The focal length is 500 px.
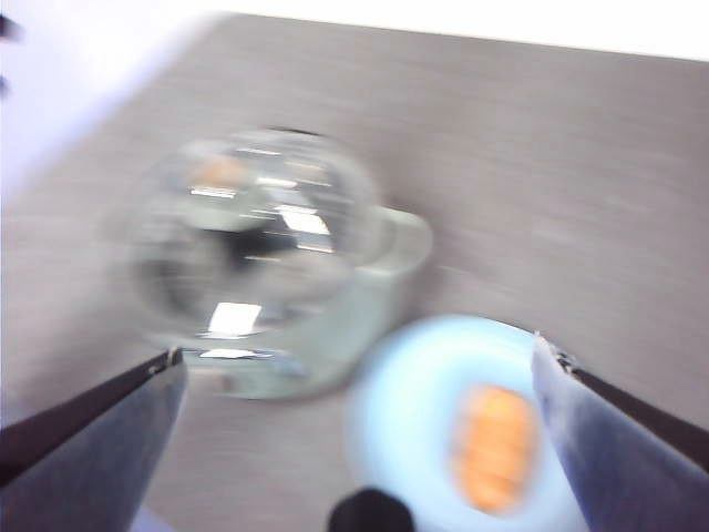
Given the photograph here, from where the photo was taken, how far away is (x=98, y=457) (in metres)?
0.075

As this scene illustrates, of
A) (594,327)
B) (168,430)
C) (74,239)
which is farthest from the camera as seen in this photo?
(74,239)

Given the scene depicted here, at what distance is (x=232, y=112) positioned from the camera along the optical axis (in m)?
0.798

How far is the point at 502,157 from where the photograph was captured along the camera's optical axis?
24.32 inches

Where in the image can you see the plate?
(410, 410)

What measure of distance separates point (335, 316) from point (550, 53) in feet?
1.815

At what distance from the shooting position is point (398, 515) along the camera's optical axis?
385 millimetres

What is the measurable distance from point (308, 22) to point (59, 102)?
0.448 metres

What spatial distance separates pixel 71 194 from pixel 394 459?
2.619 ft

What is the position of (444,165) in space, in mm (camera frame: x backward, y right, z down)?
(-630, 103, -125)

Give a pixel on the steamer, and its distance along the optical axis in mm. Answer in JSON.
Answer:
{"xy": [256, 256], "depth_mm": 549}

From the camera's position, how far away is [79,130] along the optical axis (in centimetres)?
85.2

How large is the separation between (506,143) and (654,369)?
0.322 m

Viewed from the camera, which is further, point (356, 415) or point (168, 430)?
point (356, 415)

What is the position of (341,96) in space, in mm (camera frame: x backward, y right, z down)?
(-763, -33, -256)

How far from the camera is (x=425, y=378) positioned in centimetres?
46.1

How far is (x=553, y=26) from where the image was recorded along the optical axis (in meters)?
0.718

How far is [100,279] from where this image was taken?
63.3 centimetres

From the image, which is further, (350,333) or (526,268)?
(526,268)
